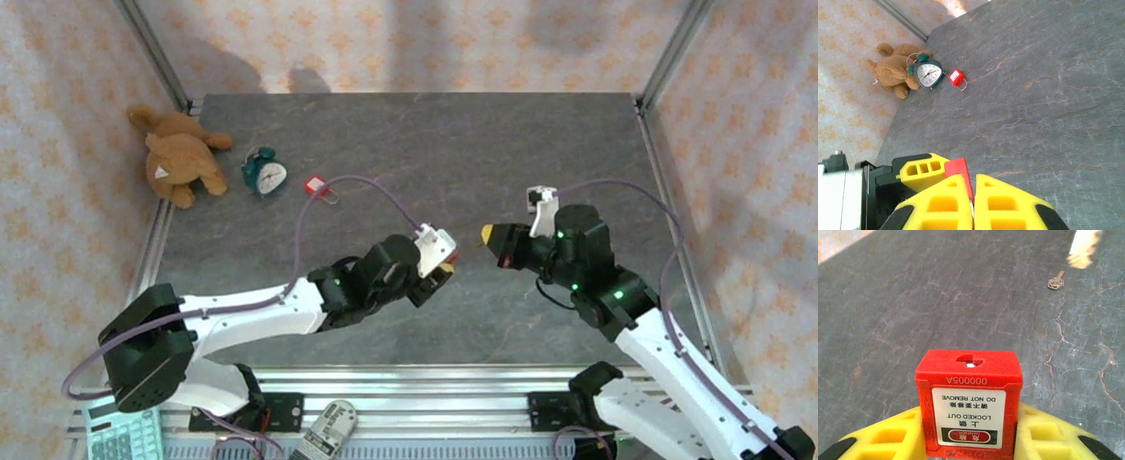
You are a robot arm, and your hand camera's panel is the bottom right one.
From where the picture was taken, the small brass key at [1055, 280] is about 33.4cm away.
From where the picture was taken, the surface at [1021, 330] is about 28.9cm away.
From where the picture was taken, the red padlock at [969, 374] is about 6.8cm away.
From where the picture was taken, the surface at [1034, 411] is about 8.2cm away.
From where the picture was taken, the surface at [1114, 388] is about 22.8cm away.
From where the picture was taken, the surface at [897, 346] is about 30.0cm away.
